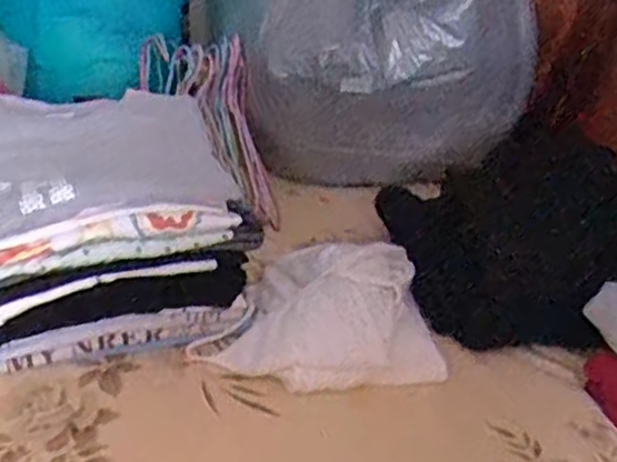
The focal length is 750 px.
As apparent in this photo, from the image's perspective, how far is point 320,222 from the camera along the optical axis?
103.2 centimetres

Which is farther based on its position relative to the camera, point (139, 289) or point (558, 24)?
point (558, 24)

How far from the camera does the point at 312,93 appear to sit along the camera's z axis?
101.0 centimetres

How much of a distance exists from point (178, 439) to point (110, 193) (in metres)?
0.242

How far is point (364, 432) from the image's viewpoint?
0.715 meters

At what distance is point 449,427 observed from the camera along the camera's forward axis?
2.435ft

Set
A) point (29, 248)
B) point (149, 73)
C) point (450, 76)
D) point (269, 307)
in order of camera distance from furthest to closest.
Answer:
point (149, 73) → point (450, 76) → point (269, 307) → point (29, 248)

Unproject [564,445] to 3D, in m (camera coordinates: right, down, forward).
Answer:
(0.247, 0.207, 0.727)

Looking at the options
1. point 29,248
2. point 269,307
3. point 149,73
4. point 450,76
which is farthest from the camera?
point 149,73

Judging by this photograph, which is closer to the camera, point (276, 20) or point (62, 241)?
point (62, 241)

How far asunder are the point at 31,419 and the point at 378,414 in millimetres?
335

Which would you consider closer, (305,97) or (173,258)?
(173,258)

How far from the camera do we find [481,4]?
936 mm

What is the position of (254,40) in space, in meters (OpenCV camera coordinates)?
(-0.079, -0.275, 1.077)

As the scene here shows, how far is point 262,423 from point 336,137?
43.9 centimetres

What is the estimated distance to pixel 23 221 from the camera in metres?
0.689

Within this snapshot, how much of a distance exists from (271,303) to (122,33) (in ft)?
2.096

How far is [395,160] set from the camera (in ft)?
3.271

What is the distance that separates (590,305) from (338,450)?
0.295 metres

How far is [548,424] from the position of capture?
0.743 metres

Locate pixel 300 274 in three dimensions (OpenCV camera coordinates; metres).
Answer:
(-0.009, 0.052, 0.877)

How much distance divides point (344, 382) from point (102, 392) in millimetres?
244

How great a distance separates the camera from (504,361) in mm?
831
